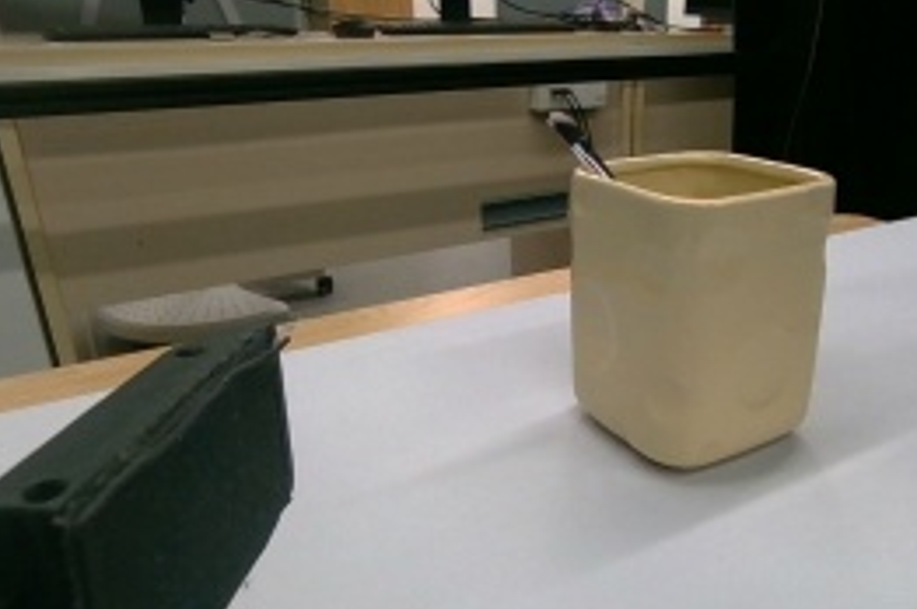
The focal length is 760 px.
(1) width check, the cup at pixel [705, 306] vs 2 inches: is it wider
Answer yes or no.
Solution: yes
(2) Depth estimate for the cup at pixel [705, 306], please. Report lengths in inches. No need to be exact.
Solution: 10
